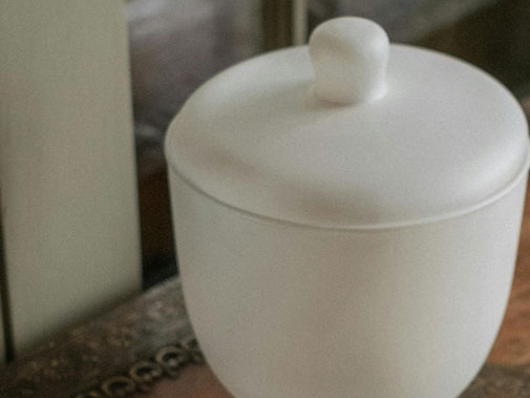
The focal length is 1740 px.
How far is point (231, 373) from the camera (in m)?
1.006
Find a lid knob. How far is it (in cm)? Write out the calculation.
Pixel: (348, 60)
Edge pixels: (346, 17), (351, 103)
Apparent size = √((351 - 346)² + (103 - 17)²) = 86 px
True size ≈ 4.7 cm
Distance = focal length · true size / apparent size = 1740 · 4.7 / 86 = 95.1 cm
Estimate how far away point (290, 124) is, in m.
0.949
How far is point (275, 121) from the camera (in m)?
0.953
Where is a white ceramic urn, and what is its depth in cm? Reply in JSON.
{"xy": [348, 232], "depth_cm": 91.1}
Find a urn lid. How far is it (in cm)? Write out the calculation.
Pixel: (352, 133)
Edge pixels: (166, 137), (525, 133)
Apparent size = √((525 - 166)² + (137 - 133)²) = 359 px
True size ≈ 19.4 cm
Distance = focal length · true size / apparent size = 1740 · 19.4 / 359 = 94.0 cm
